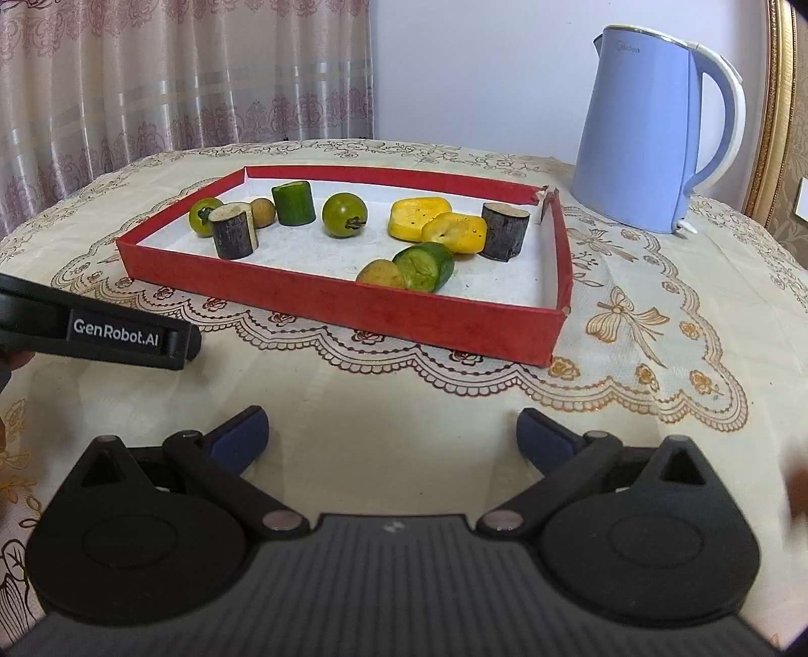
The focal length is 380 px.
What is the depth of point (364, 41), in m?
1.071
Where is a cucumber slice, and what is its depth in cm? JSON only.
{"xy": [427, 265], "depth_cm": 20.5}
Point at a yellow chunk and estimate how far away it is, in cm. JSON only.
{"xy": [455, 231], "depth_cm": 23.5}
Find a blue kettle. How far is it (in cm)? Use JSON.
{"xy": [638, 153], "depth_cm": 30.8}
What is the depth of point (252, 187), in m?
0.373
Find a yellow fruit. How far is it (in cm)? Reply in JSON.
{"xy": [383, 272], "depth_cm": 19.7}
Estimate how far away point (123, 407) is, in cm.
15.3
